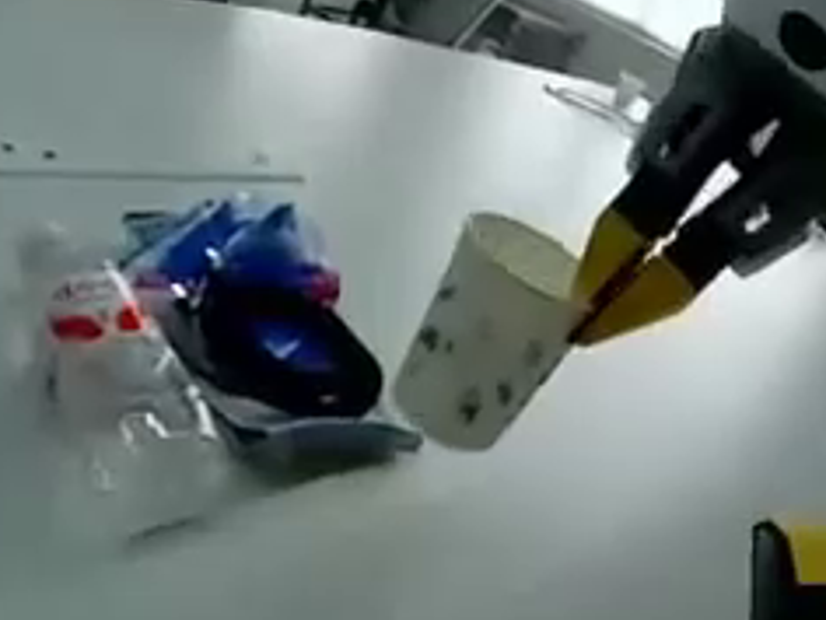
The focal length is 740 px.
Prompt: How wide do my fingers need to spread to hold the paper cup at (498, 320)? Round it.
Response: 2 inches

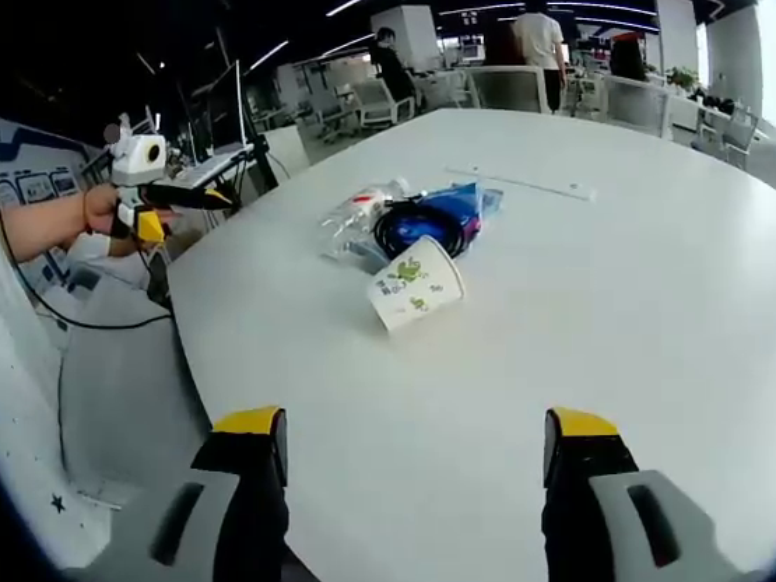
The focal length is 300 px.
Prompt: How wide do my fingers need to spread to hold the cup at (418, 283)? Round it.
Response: 3 inches

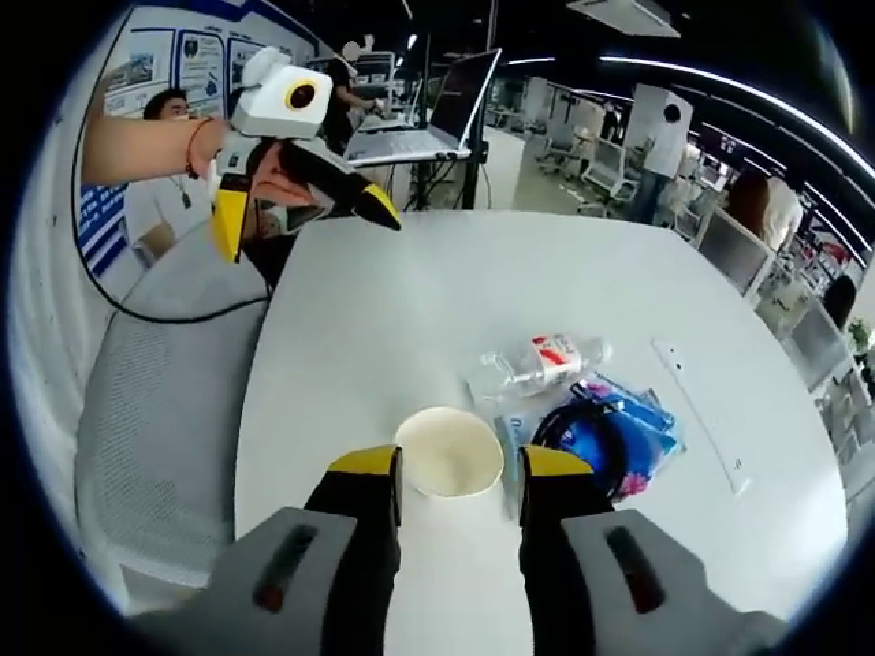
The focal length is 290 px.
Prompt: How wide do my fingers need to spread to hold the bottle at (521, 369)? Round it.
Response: 2 inches

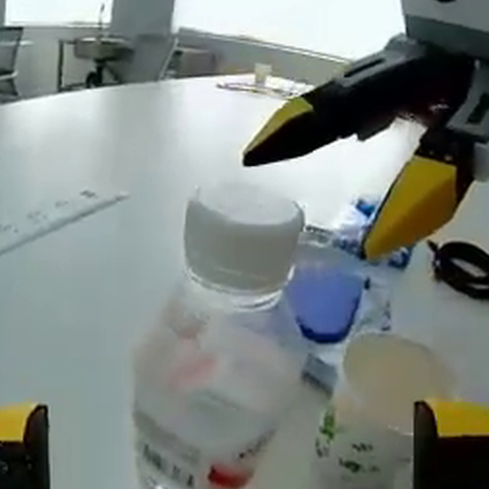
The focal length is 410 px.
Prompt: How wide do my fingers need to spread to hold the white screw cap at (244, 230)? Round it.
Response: 1 inch

